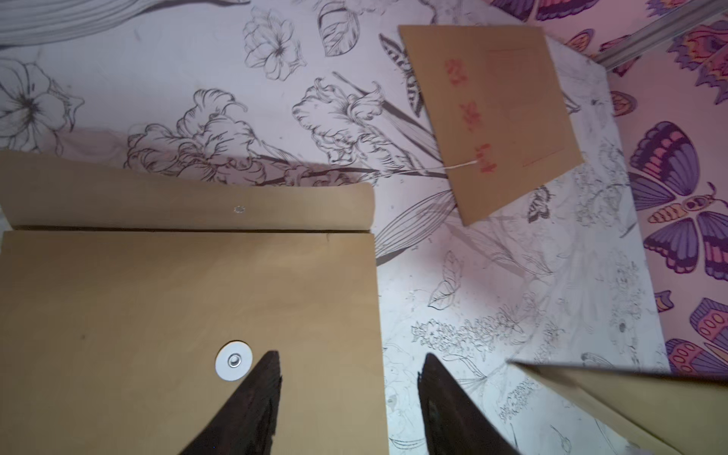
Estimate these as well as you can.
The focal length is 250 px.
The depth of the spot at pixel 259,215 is 8 in.
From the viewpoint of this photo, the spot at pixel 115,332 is 6 in away.
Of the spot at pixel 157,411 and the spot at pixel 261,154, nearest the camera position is the spot at pixel 157,411.
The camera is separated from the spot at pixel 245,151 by 8 in.
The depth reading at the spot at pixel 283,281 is 8 in.
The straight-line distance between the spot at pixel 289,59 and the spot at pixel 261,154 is 4 in.
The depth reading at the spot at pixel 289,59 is 9 in.
